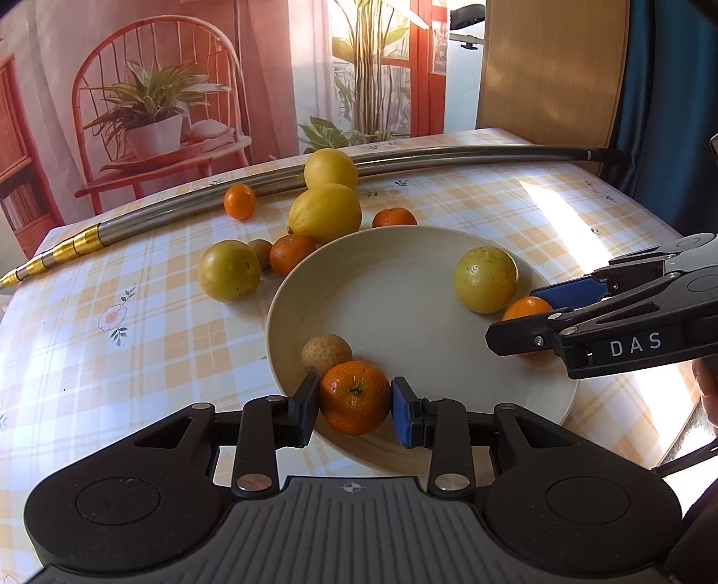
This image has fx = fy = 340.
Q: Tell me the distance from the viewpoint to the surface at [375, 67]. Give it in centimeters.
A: 63.9cm
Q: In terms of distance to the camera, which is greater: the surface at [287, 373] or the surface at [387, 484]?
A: The surface at [287, 373]
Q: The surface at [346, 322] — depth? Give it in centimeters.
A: 22.4cm
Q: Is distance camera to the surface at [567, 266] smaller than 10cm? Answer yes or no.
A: No
